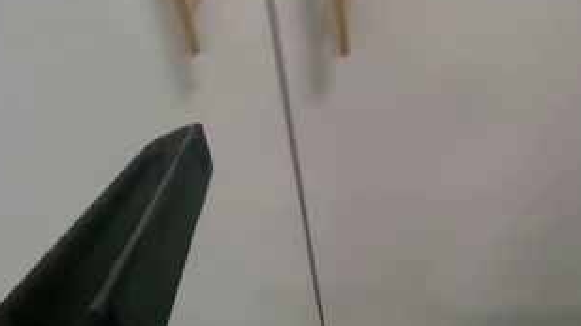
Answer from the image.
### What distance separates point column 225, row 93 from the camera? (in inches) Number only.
15.0

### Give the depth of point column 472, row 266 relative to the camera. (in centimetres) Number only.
46.7

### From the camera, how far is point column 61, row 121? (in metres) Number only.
0.413

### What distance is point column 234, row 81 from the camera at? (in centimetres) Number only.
37.5

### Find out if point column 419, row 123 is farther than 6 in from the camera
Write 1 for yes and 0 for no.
1

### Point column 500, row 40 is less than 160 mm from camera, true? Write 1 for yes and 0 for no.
0

